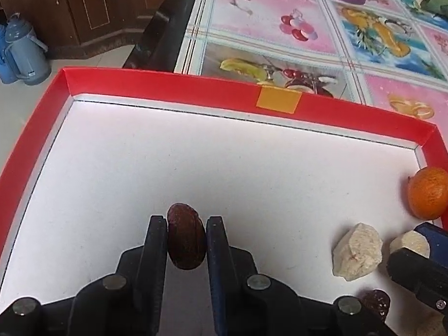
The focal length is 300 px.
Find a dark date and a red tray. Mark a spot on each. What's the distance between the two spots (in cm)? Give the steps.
Dark date: at (186, 242), depth: about 12.2 cm
Red tray: at (9, 169), depth: about 13.3 cm
Offset in the image plane: about 9.4 cm
Depth offset = 13.3 - 12.2 = 1.1 cm
Distance = sqrt(offset in the image plane^2 + depth offset^2) = sqrt(9.4^2 + 1.1^2) = 9.5 cm
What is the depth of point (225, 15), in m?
0.270
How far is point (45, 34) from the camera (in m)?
1.342
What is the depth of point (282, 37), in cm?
25.9
